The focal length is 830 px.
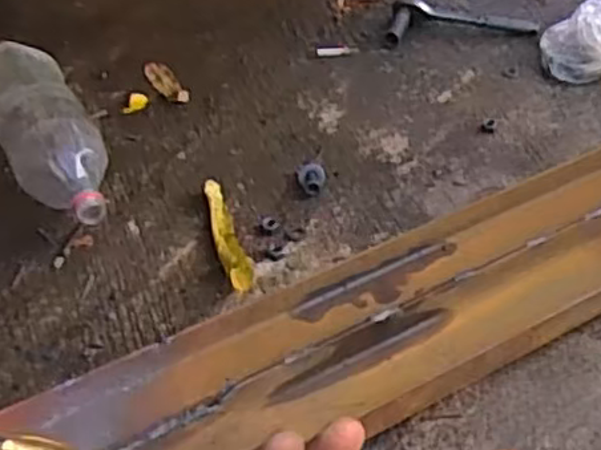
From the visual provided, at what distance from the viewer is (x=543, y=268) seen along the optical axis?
2.363 ft

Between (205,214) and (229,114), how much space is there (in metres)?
0.163

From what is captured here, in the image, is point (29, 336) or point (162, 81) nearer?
point (29, 336)

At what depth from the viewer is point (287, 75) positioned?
3.307ft

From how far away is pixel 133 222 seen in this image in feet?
2.790

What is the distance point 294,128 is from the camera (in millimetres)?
938

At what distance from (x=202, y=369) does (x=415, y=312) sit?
0.599 ft

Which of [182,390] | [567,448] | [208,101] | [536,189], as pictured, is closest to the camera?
[567,448]

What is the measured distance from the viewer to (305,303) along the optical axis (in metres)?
0.727

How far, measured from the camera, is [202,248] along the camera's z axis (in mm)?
817

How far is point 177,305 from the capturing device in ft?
2.534

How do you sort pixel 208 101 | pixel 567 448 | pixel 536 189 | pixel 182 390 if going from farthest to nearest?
pixel 208 101 > pixel 536 189 > pixel 182 390 > pixel 567 448

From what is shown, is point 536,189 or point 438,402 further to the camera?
point 536,189

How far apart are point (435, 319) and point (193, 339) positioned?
0.202 m

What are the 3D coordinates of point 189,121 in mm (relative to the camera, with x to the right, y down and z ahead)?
(-122, -116, 964)

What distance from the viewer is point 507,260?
0.713 metres

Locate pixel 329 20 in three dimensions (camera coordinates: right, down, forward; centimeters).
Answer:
(3.9, -26.5, 109.4)

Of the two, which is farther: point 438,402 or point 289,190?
point 289,190

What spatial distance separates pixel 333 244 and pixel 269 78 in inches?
11.26

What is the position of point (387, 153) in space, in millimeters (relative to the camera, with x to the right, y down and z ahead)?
(94, -77, 892)

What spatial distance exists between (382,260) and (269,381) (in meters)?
0.161

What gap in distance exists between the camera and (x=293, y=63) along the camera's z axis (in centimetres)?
102.5

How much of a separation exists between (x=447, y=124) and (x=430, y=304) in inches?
11.57
